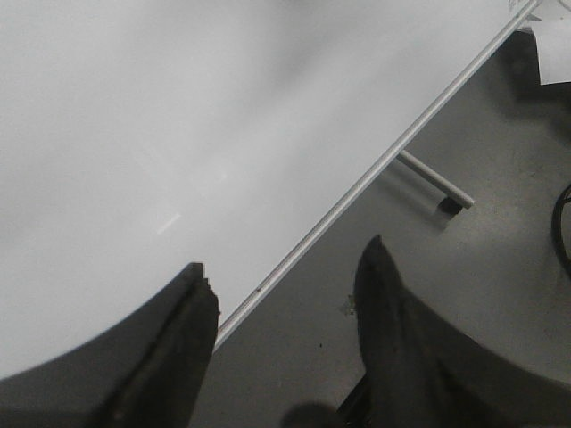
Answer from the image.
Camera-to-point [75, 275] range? Approx. 31.4 centimeters
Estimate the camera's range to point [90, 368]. Approx. 6.9 centimeters
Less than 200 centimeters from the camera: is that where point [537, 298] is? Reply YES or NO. YES
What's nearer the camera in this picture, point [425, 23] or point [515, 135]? Point [425, 23]
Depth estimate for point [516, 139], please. Approx. 136.5 centimeters
